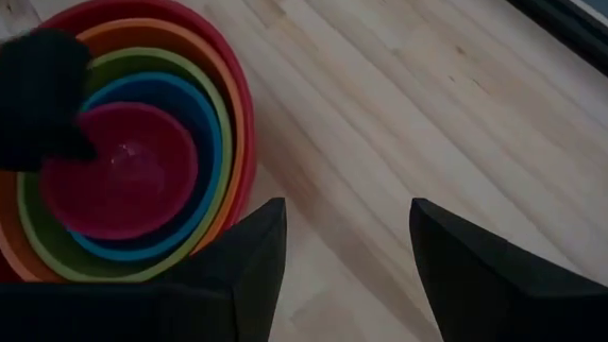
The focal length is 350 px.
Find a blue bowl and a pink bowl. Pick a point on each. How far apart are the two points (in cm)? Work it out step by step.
Blue bowl: at (157, 88), depth: about 29.6 cm
Pink bowl: at (115, 197), depth: about 30.0 cm
Gap across the image: about 10.2 cm
Depth gap = 30.0 - 29.6 = 0.4 cm
Straight-line distance = sqrt(gap across the image^2 + depth gap^2) = sqrt(10.2^2 + 0.4^2) = 10.2 cm
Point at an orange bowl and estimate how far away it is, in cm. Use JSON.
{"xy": [120, 34], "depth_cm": 28.7}
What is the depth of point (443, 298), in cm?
8.2
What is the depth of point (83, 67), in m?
0.19
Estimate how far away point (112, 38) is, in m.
0.29
